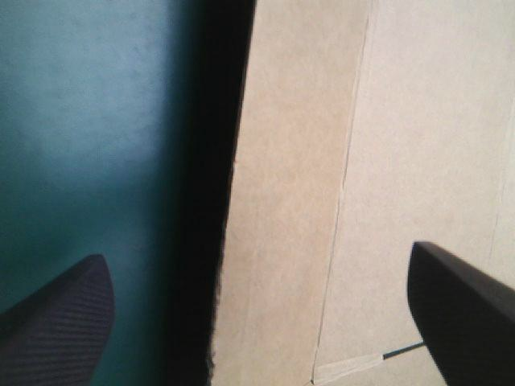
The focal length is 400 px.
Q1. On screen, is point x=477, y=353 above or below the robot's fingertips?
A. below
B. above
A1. A

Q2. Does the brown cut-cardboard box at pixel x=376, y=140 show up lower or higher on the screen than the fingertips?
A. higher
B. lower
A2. A

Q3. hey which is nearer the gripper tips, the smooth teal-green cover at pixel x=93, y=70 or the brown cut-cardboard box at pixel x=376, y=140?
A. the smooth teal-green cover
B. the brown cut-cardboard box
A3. A

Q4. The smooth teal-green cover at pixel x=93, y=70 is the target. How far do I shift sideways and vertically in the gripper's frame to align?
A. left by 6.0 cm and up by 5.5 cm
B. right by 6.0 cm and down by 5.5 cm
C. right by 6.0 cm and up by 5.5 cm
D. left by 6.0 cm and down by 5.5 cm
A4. A

